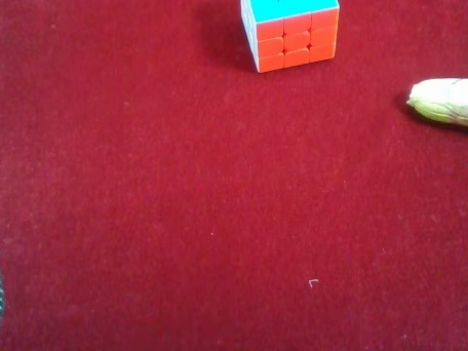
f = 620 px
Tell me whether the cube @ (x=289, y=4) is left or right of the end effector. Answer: right
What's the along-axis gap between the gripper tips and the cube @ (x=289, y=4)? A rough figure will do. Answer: 30 cm
